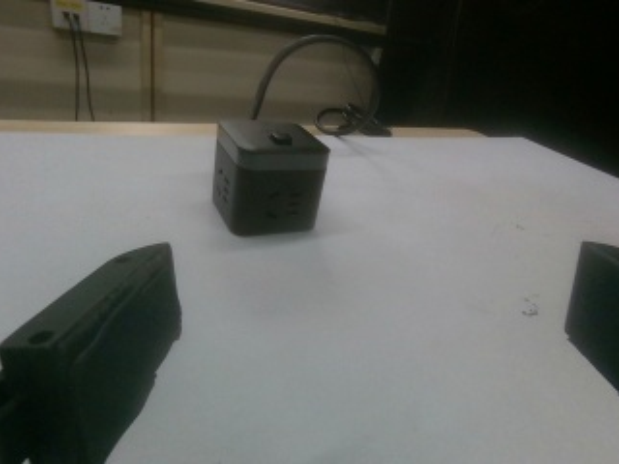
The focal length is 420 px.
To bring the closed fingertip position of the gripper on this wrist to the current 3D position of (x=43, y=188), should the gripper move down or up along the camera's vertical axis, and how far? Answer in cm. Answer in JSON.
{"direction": "up", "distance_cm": 3.5}

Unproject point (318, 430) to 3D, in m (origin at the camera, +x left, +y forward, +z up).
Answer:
(-0.003, 0.157, -0.074)

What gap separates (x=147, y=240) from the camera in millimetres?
244

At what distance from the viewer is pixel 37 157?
310 millimetres

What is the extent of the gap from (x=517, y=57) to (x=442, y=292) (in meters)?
1.091

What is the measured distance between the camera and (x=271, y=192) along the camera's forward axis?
10.07 inches

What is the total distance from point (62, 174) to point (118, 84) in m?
1.226

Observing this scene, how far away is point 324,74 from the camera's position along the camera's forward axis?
1700 mm

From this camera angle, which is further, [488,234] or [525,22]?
[525,22]

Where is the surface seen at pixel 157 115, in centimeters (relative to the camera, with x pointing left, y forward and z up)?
(52.3, 147.7, 40.4)

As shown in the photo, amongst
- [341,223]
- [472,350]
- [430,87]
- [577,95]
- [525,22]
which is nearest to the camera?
[472,350]

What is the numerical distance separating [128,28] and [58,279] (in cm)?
133.7

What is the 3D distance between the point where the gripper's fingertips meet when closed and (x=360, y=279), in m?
0.137

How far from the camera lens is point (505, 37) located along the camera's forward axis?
1123mm

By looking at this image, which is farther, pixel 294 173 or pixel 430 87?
pixel 430 87

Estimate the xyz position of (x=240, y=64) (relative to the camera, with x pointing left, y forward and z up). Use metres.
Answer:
(0.246, 1.529, 0.604)

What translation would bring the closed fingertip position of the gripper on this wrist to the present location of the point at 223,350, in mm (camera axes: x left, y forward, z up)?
(52, 70, -44)

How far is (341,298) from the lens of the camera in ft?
0.748

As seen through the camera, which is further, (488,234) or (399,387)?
(488,234)

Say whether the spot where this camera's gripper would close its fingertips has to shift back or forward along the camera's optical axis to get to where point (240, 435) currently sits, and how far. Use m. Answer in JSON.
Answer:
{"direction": "forward", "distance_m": 0.037}

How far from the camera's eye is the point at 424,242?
11.88 inches

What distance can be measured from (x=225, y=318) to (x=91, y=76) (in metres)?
1.377

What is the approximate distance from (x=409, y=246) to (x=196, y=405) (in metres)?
0.183

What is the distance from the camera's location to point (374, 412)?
0.167 meters

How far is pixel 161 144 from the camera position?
0.375 meters

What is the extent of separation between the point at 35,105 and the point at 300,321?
1.403m

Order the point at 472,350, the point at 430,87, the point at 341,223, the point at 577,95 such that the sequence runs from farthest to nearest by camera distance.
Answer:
the point at 430,87
the point at 577,95
the point at 341,223
the point at 472,350
